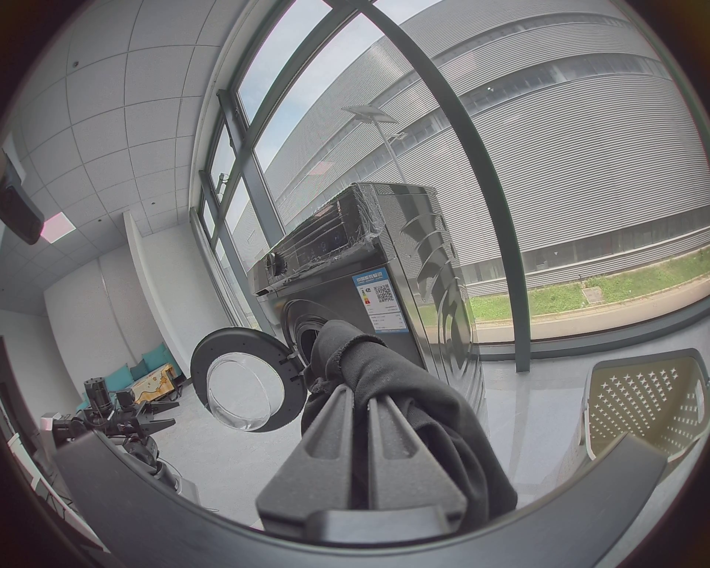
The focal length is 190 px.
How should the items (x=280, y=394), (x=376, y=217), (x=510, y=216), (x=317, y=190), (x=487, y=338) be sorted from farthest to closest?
(x=317, y=190), (x=487, y=338), (x=280, y=394), (x=510, y=216), (x=376, y=217)

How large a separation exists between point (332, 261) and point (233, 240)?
9.311 ft

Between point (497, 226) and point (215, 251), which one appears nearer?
point (497, 226)

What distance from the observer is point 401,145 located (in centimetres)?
74.9

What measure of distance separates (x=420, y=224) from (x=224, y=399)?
0.83 meters

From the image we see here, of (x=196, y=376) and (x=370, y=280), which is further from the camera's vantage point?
(x=196, y=376)

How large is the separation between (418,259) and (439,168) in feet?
2.00

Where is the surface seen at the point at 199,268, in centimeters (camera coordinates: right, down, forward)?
(-314.6, -31.1, 322.6)

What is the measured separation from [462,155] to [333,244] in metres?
0.71

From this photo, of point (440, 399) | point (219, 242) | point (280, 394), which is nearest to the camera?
point (440, 399)

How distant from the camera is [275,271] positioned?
1.495 ft

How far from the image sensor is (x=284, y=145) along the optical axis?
47.52 inches

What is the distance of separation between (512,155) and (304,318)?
891 millimetres

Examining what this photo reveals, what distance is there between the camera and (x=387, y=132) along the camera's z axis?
755 millimetres

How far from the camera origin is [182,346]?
265.2 cm

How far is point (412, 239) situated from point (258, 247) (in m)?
2.11

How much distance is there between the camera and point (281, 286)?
48.1cm

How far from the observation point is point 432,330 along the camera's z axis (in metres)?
0.33

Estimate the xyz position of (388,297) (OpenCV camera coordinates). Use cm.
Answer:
(5.0, 2.1, 28.7)

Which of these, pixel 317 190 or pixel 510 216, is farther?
pixel 317 190

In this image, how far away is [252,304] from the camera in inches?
104.09

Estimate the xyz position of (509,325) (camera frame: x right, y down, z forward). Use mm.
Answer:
(724, 199, 742)

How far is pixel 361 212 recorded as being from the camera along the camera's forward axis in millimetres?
255
